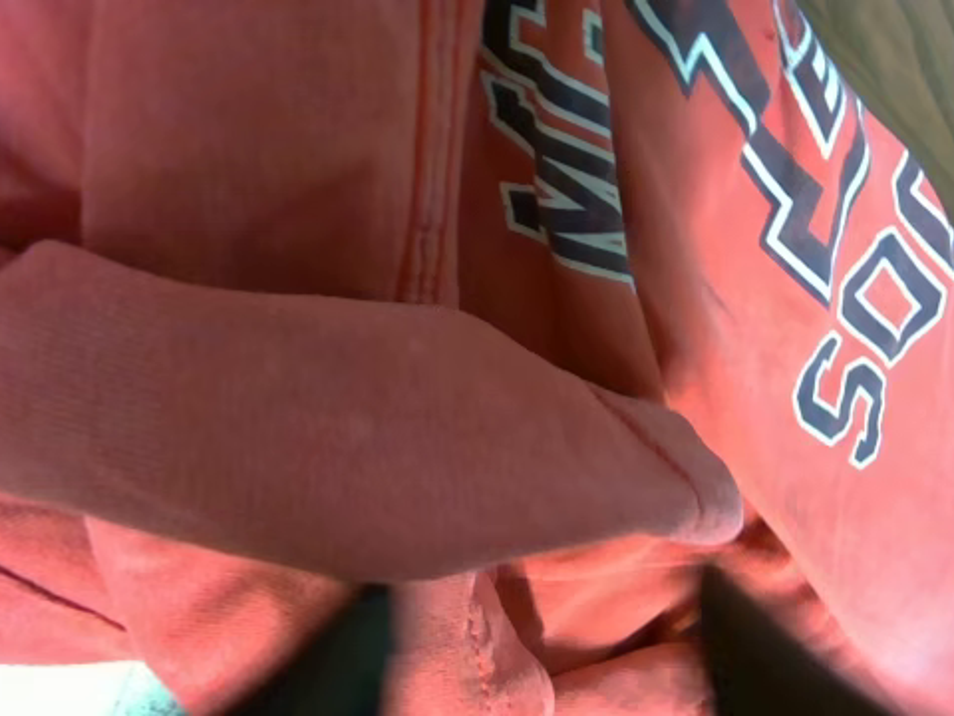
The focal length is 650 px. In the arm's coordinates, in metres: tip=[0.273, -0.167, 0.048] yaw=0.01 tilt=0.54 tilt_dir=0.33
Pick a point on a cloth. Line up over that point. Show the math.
Cloth: at (654, 360)
Where the gripper would land: (517, 562)
Error right in the image ~ 0.052 m
Error up in the image ~ 0.017 m
Image right, in the arm's axes = (cos(yaw), sin(yaw)) = (cos(0.01), sin(0.01)) = (1.000, 0.010)
Image up, in the arm's axes = (-sin(yaw), cos(yaw)) = (-0.010, 1.000)
Move = error right * image right + error up * image up = 0.052 * (1.000, 0.010) + 0.017 * (-0.010, 1.000) = (0.052, 0.018) m
Goal = tip + move = (0.273, -0.167) + (0.052, 0.018) = (0.325, -0.149) m
Distance to move = sqrt(0.052**2 + 0.018**2) = 0.055 m
Lined up before moving (within 0.02 m)? 0.055 >= 0.02, so no
